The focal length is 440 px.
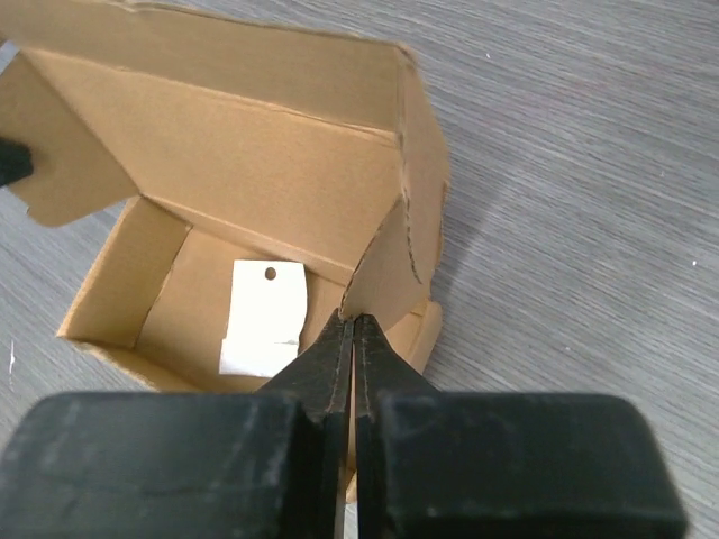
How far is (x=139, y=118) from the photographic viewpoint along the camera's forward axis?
17.4 centimetres

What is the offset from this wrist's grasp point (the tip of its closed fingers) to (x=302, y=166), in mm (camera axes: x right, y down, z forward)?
(-18, -54, 7)

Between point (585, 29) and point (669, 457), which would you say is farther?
point (585, 29)

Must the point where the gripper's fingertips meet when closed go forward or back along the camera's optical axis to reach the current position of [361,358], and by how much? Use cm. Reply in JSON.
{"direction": "back", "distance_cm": 4.9}

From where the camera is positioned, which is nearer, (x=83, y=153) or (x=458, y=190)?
(x=83, y=153)

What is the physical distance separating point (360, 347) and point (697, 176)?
7.98 inches

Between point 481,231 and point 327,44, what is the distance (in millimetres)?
156

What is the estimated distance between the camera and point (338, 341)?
113 millimetres

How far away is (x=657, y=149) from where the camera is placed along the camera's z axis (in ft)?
0.71

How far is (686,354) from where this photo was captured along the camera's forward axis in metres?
0.20

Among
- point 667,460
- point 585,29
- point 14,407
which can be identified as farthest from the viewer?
point 14,407

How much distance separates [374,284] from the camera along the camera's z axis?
13.8 cm

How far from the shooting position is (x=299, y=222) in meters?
0.20

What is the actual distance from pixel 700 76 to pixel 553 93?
6.7cm

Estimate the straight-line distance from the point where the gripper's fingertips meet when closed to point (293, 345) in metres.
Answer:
0.11

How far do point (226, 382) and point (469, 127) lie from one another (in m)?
0.20

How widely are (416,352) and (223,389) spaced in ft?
0.39

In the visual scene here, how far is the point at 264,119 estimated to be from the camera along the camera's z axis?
0.462 ft

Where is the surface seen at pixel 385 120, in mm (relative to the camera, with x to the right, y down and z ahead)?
(7, -40, 119)

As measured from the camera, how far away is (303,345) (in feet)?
0.82

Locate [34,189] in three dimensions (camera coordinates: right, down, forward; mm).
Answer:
(-148, -36, 197)

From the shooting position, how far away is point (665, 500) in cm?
3.0

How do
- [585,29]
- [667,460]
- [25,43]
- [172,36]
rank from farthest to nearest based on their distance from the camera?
1. [585,29]
2. [667,460]
3. [25,43]
4. [172,36]

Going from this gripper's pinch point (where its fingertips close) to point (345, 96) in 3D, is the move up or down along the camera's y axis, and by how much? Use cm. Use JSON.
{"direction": "up", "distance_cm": 6.4}

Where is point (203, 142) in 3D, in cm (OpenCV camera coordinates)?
(-6.1, -4.9, 16.9)

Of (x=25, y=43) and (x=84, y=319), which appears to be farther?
(x=84, y=319)

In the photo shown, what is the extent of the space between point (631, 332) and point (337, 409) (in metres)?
0.19
